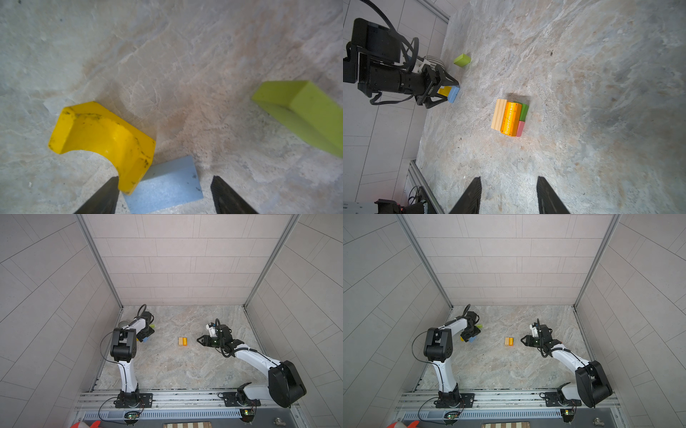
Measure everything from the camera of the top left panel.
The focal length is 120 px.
[INFO] move to the lime block seen at <304, 114> in tool frame: Right 2.9 inches, then up 2.3 inches, then back 0.2 inches.
[INFO] TCP correction for the blue block seen at <167, 183>: Right 0.1 inches, then up 0.1 inches.
[INFO] the blue block seen at <167, 183> observed depth: 3.6 inches.
